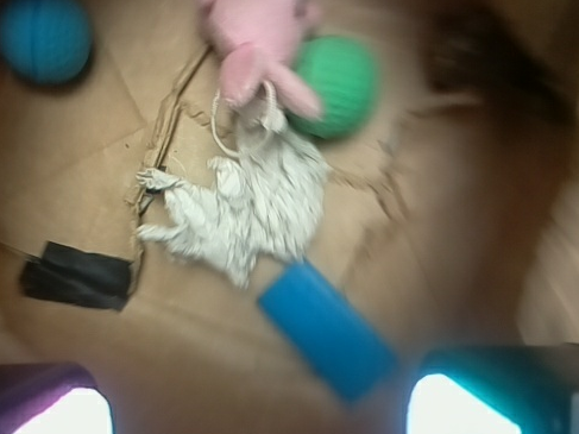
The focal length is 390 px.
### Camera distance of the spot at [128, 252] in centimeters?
18.1cm

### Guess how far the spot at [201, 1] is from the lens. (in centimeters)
15.4cm

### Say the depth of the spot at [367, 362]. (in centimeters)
17.7cm

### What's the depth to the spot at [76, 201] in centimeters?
17.9cm

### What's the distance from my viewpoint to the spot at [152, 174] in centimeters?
16.0cm

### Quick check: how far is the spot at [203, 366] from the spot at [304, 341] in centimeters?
5.2cm

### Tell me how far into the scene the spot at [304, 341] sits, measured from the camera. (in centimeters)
17.7cm

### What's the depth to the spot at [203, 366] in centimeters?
18.4cm

